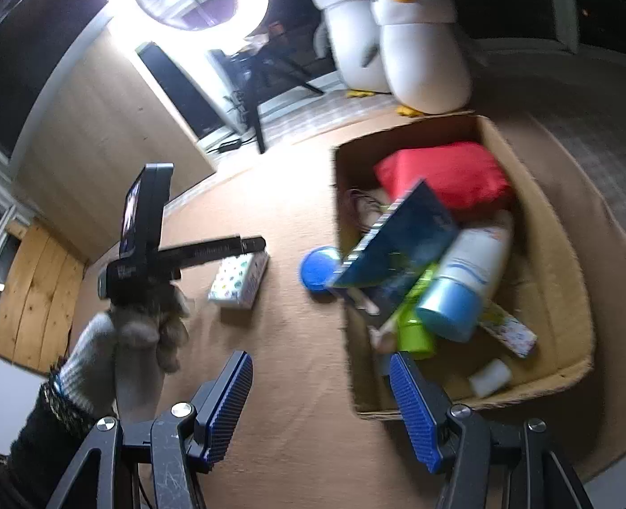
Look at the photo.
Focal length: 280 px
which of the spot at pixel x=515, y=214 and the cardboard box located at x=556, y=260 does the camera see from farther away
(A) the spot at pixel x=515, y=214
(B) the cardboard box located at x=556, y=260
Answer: A
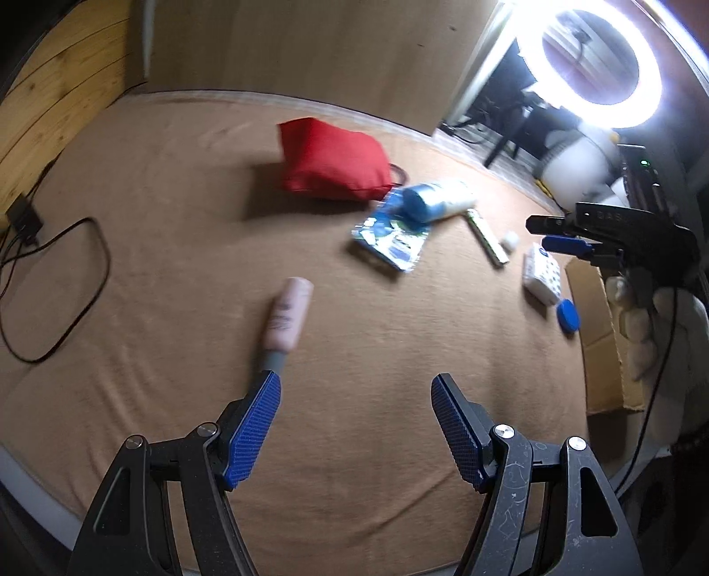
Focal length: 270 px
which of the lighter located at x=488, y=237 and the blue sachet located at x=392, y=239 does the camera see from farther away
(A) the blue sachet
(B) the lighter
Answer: B
